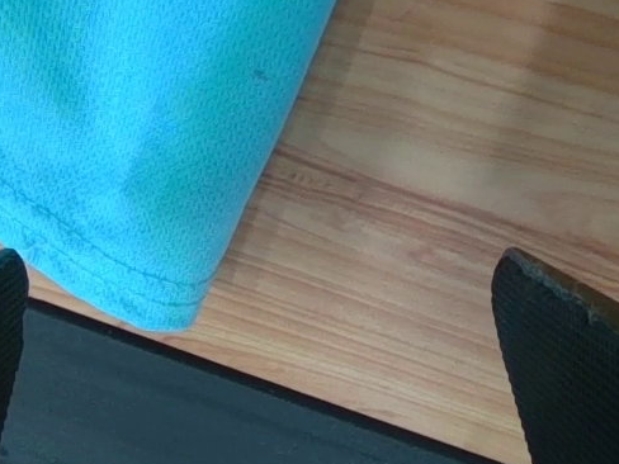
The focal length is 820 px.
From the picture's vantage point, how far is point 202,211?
0.170m

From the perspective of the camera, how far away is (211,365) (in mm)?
215

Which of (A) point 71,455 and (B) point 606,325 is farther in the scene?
(A) point 71,455

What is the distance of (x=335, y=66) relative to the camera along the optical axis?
161 mm

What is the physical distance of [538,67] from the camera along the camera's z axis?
6.04 inches

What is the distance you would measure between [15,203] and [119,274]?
29mm

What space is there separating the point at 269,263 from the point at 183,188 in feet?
0.111

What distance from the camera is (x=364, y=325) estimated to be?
19.7 cm

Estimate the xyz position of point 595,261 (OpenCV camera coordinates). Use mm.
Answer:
(59, 6, 175)

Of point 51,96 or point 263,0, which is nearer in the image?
point 263,0

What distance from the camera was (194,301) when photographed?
0.604 feet

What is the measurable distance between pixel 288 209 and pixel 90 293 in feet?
0.159

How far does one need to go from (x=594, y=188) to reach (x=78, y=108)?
106 millimetres

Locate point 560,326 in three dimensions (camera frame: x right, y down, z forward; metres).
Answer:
(0.035, 0.013, 0.119)

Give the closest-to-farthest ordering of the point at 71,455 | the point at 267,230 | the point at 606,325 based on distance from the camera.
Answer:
the point at 606,325 < the point at 267,230 < the point at 71,455

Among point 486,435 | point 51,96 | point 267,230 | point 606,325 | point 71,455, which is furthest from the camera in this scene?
point 71,455

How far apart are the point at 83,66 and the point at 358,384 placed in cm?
10.3

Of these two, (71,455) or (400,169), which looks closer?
(400,169)

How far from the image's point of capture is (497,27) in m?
0.150

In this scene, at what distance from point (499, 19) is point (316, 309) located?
0.268ft

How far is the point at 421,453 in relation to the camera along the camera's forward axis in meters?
0.214

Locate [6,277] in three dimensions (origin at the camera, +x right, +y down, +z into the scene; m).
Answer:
(-0.051, 0.007, 0.135)

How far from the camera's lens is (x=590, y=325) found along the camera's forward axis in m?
0.108
